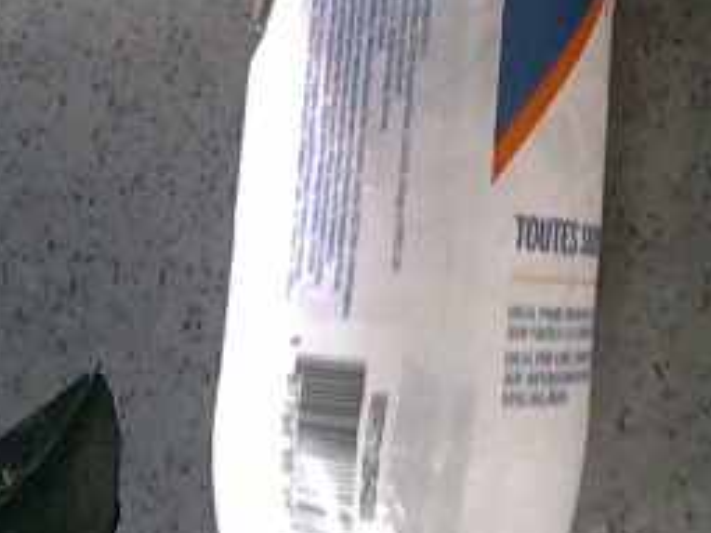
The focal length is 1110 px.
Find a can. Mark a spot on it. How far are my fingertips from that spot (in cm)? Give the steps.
Where the fingertips would meet: pixel (557, 414), depth ≈ 10.0 cm
Can: pixel (444, 40), depth ≈ 19.8 cm
Forward = object depth - fingertip depth = 19.8 - 10.0 = 9.8 cm
Right of the fingertips ≈ -1.2 cm
Down from the fingertips ≈ -4.4 cm
Distance = √(forward² + right² + down²) = √(9.8² + (-1.2)² + (-4.4)²) = 10.8 cm
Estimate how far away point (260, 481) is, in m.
0.197
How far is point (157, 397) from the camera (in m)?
0.297
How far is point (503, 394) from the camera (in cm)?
19.5
